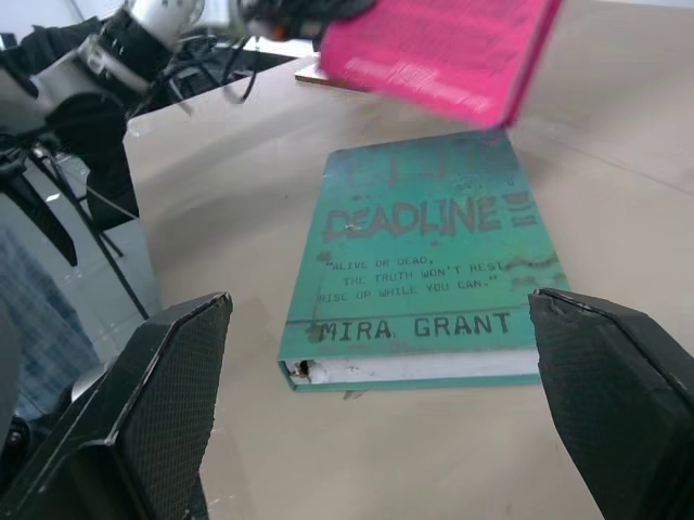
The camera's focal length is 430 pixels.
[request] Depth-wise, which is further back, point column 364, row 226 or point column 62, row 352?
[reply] Point column 62, row 352
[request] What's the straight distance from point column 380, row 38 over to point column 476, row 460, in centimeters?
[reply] 30 cm
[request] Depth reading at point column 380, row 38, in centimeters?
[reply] 33 cm
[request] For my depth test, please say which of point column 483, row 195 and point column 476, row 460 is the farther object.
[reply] Point column 483, row 195
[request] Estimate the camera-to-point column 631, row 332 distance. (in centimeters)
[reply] 7 cm
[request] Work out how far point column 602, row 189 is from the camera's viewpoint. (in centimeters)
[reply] 31 cm
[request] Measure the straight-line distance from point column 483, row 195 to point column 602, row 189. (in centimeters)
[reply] 9 cm
